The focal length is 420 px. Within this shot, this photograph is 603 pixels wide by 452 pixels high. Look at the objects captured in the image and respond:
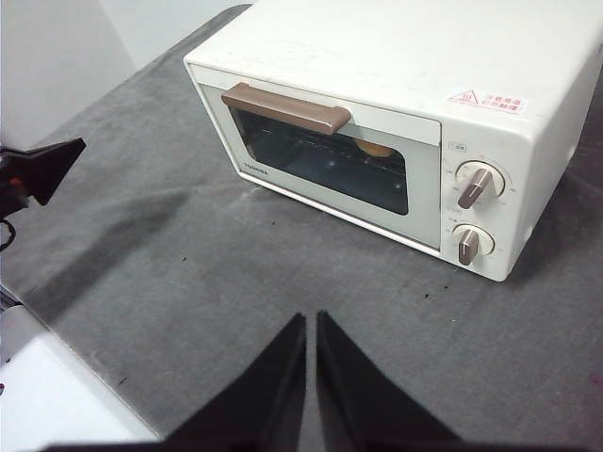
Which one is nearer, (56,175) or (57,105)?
(56,175)

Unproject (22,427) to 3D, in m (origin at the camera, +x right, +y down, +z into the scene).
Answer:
(-0.296, 0.210, 0.436)

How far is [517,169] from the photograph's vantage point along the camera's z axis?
299 millimetres

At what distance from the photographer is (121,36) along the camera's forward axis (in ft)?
4.610

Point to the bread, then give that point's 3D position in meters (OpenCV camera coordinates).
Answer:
(377, 148), at (0.061, -0.069, 0.382)

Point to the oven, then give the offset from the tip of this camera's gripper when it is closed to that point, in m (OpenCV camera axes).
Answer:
(396, 65), offset (0.072, -0.163, 0.234)

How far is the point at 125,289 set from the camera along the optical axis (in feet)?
1.739

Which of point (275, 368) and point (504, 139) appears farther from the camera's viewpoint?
point (504, 139)

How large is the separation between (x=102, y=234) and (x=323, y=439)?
1.380 ft

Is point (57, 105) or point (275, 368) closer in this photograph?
point (275, 368)

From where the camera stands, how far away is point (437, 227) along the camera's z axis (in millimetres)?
404

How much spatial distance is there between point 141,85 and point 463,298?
0.758m

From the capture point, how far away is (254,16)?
0.477 metres

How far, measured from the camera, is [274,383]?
0.270 ft

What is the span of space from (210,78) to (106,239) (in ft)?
0.954

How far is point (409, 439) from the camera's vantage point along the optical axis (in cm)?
6.6

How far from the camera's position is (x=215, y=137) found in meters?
0.703

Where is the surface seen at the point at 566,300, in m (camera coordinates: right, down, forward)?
(0.245, 0.073, 0.406)

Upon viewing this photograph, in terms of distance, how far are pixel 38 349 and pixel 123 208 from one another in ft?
0.725
